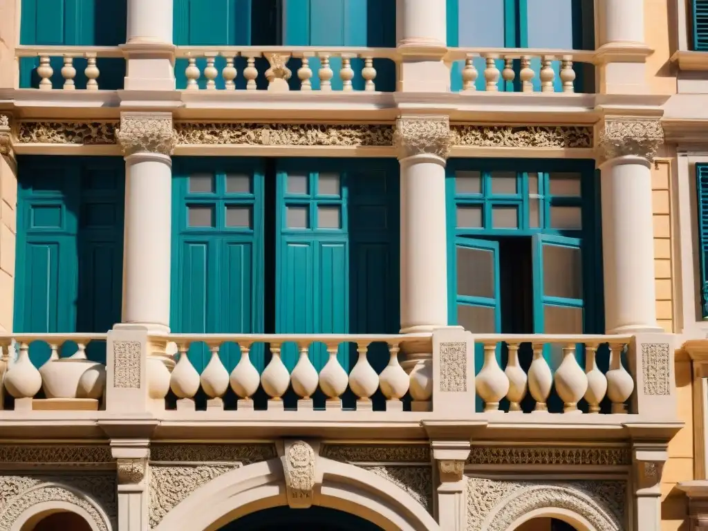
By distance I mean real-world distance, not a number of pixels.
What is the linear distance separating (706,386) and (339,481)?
430cm

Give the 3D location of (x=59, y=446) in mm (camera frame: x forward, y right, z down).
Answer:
(14469, -3139, 1937)

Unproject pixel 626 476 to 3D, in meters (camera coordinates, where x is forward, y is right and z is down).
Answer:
(14.73, 2.96, 2.30)

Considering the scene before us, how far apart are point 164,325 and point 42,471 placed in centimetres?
205

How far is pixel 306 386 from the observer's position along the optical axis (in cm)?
1449

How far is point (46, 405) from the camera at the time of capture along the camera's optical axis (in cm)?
1438

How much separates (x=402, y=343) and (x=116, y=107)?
421 centimetres

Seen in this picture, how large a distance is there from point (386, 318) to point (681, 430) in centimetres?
357

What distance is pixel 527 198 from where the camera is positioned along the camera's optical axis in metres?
15.9

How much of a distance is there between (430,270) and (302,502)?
2.91 metres

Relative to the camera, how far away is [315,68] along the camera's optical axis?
16.0 m

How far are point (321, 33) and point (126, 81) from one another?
94.2 inches

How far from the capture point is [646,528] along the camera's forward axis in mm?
14555

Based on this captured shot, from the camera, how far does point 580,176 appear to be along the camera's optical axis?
1597 cm

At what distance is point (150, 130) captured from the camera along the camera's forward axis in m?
15.3

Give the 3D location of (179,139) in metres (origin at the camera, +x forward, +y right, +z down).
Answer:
(15.62, -2.01, -1.45)

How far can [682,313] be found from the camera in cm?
1555

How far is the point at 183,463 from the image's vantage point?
47.9 feet
